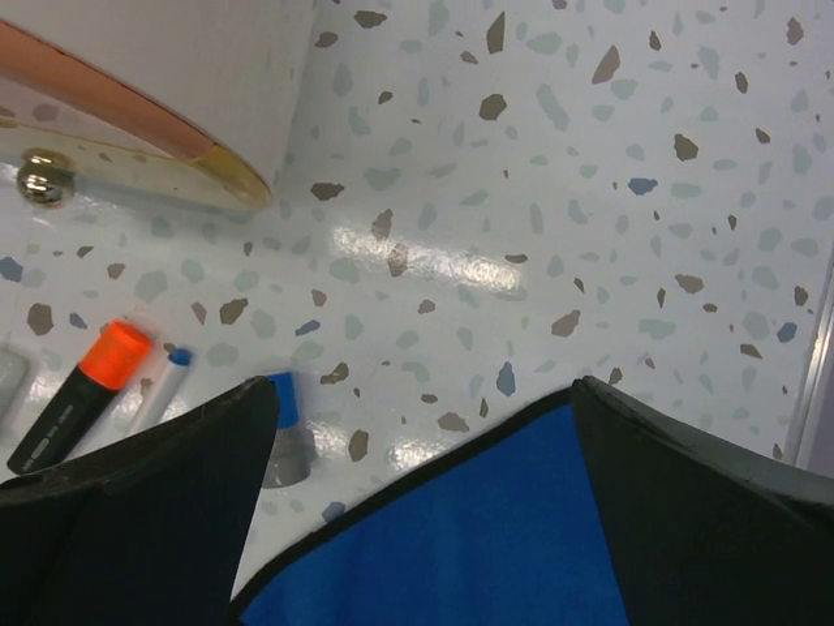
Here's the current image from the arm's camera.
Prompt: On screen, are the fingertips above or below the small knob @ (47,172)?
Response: Below

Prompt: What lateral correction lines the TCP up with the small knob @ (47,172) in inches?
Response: Left 7 inches

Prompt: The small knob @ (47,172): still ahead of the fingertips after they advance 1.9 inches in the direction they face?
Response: Yes

